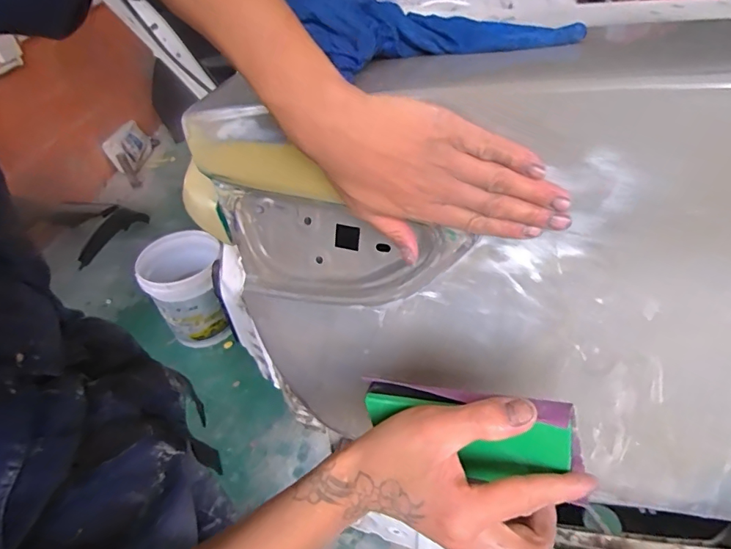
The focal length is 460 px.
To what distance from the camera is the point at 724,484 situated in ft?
1.238

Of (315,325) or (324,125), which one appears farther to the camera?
(315,325)

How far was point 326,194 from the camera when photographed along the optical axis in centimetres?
39.6

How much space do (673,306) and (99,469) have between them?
48.1cm

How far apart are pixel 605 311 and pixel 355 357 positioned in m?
0.219

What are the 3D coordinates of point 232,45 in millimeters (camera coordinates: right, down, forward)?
(-87, -150, 299)

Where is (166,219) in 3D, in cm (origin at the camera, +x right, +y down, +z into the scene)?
(-106.6, -29.2, 243.2)

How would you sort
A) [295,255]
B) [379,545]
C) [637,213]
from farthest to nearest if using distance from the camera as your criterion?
[379,545]
[295,255]
[637,213]

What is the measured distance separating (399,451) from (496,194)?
0.616 ft

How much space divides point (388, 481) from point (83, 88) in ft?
9.005

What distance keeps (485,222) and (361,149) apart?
0.109 meters

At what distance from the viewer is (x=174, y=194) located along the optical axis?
2583mm

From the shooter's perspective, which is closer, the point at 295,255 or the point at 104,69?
the point at 295,255

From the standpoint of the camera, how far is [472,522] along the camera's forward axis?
26.1 centimetres

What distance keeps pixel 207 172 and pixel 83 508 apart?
31.5cm

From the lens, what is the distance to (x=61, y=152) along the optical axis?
237.8 centimetres

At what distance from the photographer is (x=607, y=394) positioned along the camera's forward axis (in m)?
0.373

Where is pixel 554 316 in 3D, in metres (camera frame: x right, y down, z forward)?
(0.156, 0.035, 0.375)

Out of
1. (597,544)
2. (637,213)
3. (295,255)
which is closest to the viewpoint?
(637,213)

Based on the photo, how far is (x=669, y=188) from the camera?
0.309 meters

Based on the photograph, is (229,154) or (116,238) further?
(116,238)

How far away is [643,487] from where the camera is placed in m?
0.400

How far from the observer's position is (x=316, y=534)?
11.46 inches
